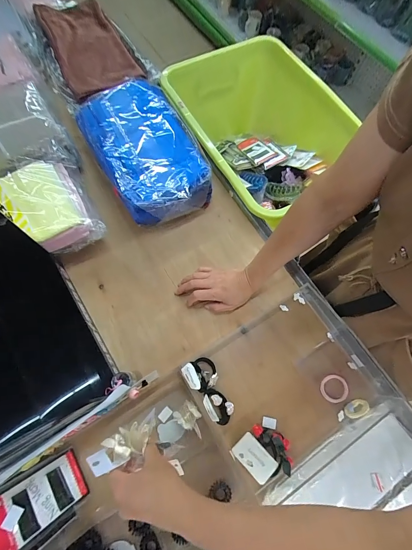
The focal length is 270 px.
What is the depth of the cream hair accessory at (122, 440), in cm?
36.5
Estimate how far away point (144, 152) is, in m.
0.576
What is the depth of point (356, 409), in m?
0.465
